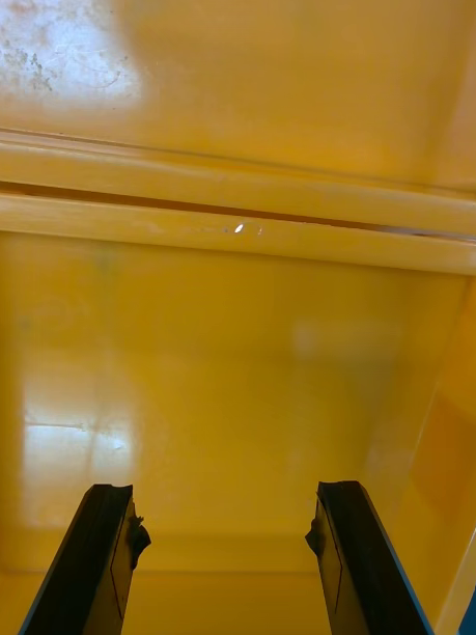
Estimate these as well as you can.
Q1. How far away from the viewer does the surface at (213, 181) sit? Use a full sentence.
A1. The camera sees the surface at (213, 181) at a depth of 0.160 m.

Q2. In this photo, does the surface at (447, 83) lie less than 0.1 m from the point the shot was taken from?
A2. no

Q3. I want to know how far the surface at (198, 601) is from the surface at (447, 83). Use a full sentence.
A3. distance from the surface at (198, 601) to the surface at (447, 83) is roughly 0.381 m

